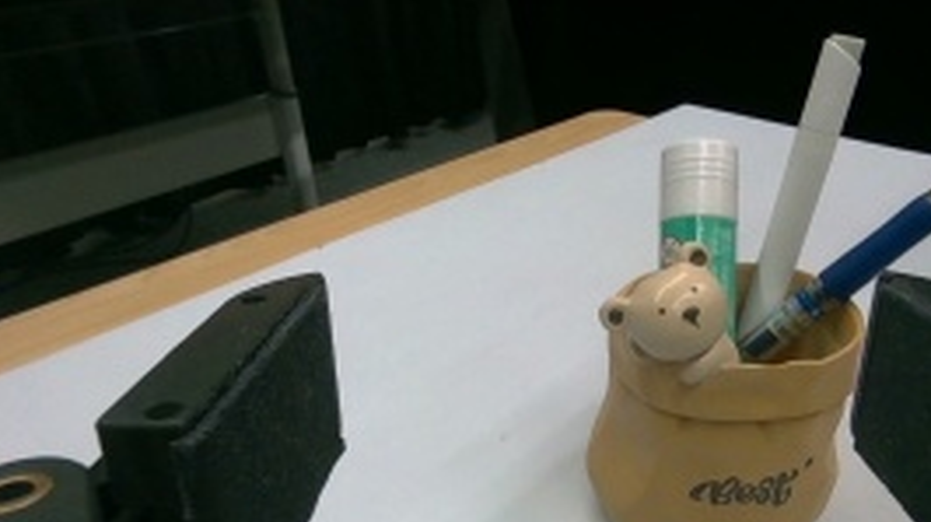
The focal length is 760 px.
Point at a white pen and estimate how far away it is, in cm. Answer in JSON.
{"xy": [838, 71], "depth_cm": 22.8}
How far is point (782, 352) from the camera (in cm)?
26.5
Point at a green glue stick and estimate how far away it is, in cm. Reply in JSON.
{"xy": [698, 162], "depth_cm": 24.6}
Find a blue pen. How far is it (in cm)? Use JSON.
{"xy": [918, 218], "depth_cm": 22.3}
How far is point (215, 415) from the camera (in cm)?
7.0
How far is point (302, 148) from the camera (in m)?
1.823
